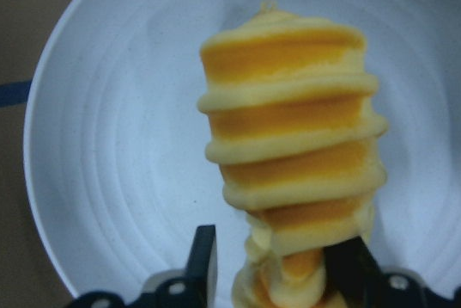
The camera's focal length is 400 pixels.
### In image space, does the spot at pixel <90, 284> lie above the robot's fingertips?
No.

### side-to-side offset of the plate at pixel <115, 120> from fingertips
Left: 6.9 centimetres.

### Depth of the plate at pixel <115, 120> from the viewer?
~17.5 centimetres.

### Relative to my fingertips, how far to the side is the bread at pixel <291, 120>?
Right: 0.2 centimetres.

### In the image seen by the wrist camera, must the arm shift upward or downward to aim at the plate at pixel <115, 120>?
Up.

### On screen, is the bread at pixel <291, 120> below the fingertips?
No.

